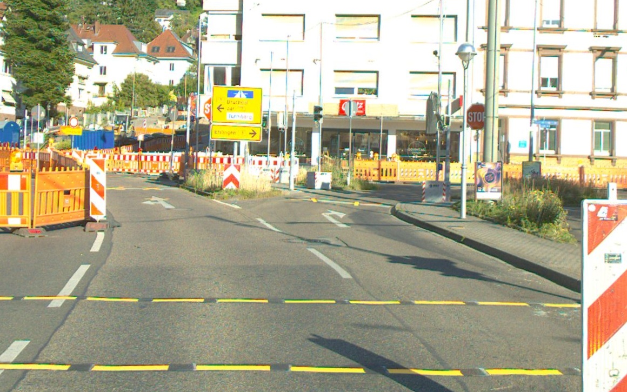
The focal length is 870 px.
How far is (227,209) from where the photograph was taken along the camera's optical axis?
844 inches

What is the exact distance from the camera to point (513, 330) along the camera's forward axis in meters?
7.66

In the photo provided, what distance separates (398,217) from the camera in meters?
21.2

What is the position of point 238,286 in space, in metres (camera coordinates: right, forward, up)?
(-0.84, 9.70, -0.95)

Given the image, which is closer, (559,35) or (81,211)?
(81,211)

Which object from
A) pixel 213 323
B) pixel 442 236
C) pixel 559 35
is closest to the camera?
pixel 213 323

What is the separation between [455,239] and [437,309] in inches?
283

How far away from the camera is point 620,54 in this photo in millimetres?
48343

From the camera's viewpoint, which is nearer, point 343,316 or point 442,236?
point 343,316

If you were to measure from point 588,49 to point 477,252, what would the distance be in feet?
123

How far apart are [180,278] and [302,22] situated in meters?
40.2

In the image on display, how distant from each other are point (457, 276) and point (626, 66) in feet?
135

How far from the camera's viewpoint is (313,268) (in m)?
11.3

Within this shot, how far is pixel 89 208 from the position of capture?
16.6m

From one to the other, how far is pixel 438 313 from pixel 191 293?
2.60 m

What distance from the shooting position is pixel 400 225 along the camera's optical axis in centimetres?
1887

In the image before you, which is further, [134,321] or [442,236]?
[442,236]

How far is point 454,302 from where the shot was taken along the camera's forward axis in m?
9.10

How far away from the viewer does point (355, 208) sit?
23.7 meters

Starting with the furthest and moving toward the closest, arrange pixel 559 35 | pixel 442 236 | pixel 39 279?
pixel 559 35 > pixel 442 236 > pixel 39 279

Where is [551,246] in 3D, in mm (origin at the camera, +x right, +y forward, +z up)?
(3785, 14238, -769)

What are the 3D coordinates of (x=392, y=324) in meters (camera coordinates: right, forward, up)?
(0.69, 7.87, -1.09)

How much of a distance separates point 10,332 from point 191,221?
11.2 metres
